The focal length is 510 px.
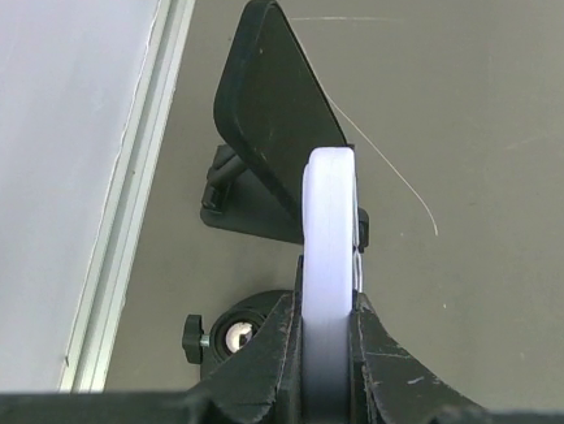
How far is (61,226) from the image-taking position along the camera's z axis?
1.345 feet

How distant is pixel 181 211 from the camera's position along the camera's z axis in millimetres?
419

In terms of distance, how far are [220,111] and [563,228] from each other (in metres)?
0.297

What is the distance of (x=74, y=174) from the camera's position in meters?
0.419

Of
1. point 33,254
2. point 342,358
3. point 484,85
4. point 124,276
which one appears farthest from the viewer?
point 484,85

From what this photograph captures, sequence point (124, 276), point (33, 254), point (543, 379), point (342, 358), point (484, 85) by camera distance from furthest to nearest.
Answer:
point (484, 85) > point (124, 276) > point (33, 254) > point (543, 379) > point (342, 358)

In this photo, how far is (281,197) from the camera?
0.954ft

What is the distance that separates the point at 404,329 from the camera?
1.203ft

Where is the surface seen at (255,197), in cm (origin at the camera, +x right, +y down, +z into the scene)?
(-2.0, -1.1, 40.3)

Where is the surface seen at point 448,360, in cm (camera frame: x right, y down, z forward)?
(12.2, 10.8, 35.5)

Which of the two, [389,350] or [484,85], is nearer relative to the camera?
[389,350]

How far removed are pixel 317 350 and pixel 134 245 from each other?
0.323 m

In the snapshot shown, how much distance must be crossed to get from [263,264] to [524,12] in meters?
0.329

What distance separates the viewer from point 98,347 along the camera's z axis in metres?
0.390

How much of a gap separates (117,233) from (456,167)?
284mm

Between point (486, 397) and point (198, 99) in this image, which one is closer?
point (486, 397)

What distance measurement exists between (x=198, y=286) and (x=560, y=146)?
12.42 inches

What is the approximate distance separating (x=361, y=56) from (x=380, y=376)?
0.409 m

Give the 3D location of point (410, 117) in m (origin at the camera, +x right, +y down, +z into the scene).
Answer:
(0.109, -0.080, 0.428)

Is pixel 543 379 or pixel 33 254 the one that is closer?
pixel 543 379

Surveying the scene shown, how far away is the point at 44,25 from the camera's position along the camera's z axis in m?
0.371

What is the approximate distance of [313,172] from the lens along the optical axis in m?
0.130

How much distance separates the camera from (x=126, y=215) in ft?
1.425
